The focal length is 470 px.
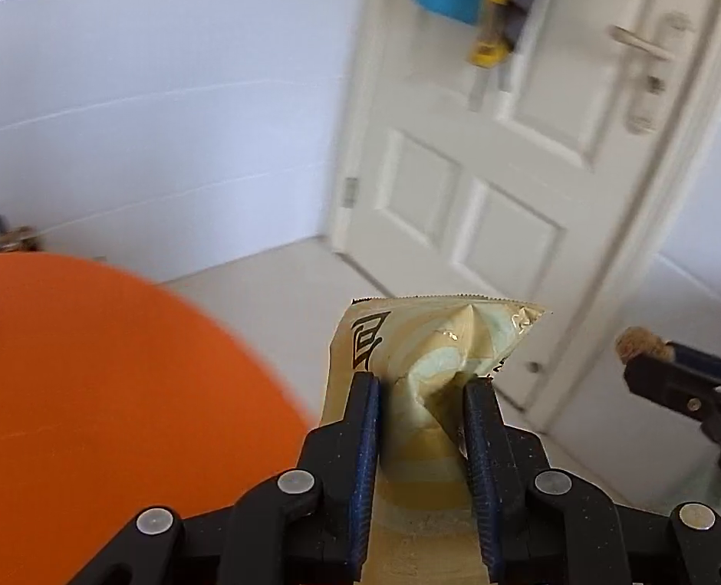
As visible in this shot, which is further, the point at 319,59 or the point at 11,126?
the point at 319,59

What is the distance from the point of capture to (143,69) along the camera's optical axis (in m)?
0.85

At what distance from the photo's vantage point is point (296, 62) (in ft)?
3.42

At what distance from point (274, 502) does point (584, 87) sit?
99.8 centimetres

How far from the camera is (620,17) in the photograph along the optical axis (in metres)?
0.70

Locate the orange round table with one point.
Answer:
(74, 463)

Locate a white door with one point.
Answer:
(571, 117)

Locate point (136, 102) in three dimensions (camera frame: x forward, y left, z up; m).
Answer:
(0.886, 0.493, 0.391)

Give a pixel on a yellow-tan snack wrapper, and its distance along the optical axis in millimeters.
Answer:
(429, 348), 110 millimeters

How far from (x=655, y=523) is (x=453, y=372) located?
6.0 cm

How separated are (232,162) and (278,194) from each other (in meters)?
0.19

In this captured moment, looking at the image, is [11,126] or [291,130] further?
[291,130]

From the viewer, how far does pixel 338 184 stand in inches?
55.21

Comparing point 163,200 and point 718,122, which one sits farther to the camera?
point 163,200

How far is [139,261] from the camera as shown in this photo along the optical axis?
116.3 centimetres

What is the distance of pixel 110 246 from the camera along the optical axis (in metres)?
1.08

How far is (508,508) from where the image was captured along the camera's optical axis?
7.0 centimetres

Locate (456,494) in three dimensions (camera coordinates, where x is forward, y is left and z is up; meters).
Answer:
(0.097, -0.020, -0.045)

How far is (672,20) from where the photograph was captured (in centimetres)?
62.3

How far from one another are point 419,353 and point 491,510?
0.147 ft
